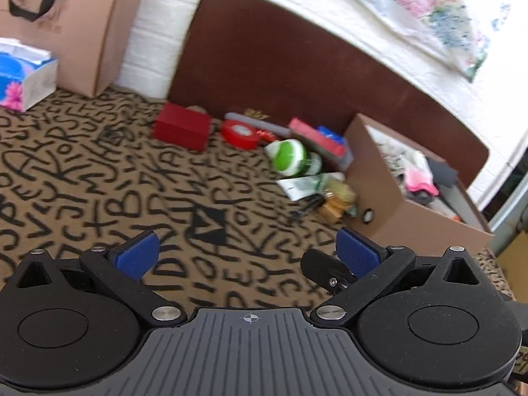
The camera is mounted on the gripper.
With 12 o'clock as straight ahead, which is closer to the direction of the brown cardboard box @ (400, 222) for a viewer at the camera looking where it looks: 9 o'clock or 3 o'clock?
3 o'clock
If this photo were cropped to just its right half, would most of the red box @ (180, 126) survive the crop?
no
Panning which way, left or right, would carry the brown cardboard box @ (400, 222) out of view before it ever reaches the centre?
left
